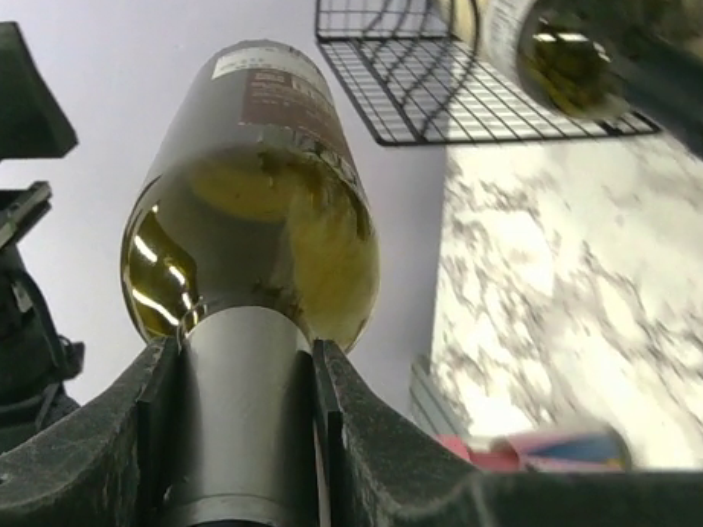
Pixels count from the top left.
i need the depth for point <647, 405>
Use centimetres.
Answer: Estimated at 37.7 cm.
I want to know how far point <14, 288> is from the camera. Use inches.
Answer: 13.9 in.
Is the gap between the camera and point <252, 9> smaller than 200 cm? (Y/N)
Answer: Y
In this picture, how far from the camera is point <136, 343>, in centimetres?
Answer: Around 70.0 cm.
